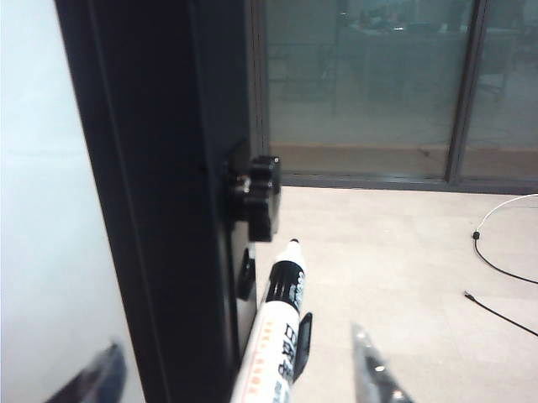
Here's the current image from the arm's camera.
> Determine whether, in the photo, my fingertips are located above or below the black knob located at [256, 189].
below
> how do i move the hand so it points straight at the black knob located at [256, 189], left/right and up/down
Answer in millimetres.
4 millimeters to the right; 36 millimeters up
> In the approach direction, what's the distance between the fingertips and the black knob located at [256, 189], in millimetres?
18 millimeters
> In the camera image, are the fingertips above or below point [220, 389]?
above
